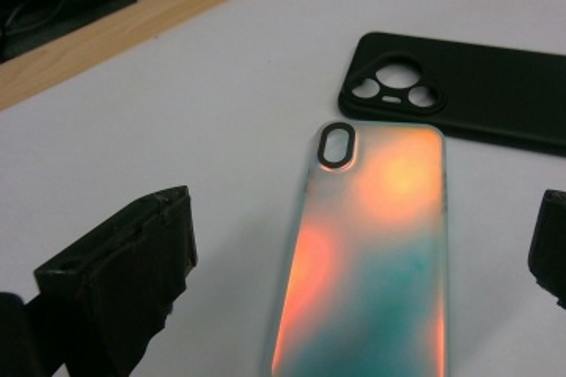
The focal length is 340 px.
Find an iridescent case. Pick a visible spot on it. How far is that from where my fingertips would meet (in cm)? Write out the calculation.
Where the fingertips would meet: at (361, 208), depth ≈ 11.2 cm
Iridescent case: at (363, 321), depth ≈ 14.7 cm
Ahead = object depth - fingertip depth = 14.7 - 11.2 = 3.5 cm
Right of the fingertips ≈ 0.5 cm
Down from the fingertips ≈ 5.1 cm
Distance = √(ahead² + right² + down²) = √(3.5² + 0.5² + 5.1²) = 6.2 cm
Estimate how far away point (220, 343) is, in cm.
15.4
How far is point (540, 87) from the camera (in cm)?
20.3
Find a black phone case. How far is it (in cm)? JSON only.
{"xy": [525, 99], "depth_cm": 20.0}
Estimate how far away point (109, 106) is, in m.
0.235
